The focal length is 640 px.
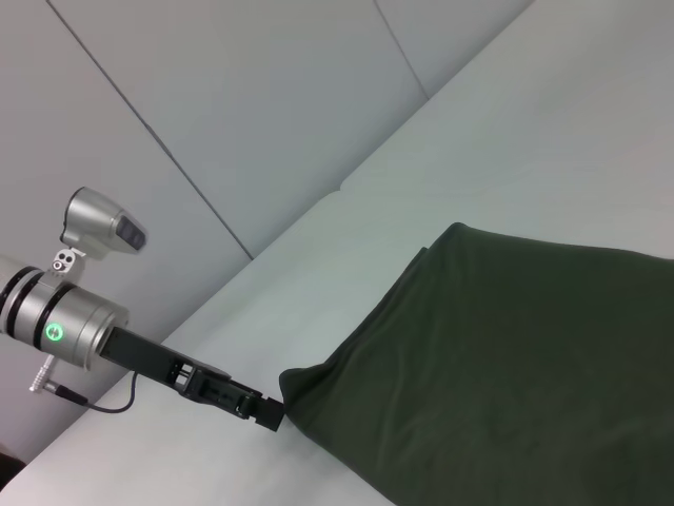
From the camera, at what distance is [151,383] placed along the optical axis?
2.570ft

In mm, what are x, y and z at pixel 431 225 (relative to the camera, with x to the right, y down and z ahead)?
(95, -33, 686)

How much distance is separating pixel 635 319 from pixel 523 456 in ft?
0.39

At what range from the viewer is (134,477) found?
63.0 centimetres

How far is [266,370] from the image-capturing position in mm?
644

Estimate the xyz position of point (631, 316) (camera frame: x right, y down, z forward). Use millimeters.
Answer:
(188, 40, 420)

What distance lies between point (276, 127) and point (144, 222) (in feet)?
0.75

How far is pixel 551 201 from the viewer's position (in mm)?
584

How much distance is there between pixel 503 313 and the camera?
49.4 centimetres

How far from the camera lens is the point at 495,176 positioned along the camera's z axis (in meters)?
0.69

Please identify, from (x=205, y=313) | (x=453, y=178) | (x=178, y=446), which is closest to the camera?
(x=178, y=446)

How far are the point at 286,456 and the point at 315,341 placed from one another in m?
0.14

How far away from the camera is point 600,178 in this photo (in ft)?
1.86

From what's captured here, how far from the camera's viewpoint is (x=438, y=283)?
56.8 centimetres

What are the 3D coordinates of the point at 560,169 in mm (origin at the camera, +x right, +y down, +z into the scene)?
(210, -83, 620)

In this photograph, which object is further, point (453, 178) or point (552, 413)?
point (453, 178)

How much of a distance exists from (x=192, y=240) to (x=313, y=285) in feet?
0.78

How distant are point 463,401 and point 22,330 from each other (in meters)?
0.31

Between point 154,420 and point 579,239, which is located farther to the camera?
point 154,420

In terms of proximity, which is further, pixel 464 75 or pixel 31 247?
pixel 464 75

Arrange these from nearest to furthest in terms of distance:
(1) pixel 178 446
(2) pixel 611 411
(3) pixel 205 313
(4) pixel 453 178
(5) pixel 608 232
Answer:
(2) pixel 611 411, (5) pixel 608 232, (1) pixel 178 446, (4) pixel 453 178, (3) pixel 205 313

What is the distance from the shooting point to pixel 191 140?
0.86 m

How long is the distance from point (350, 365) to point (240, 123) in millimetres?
462
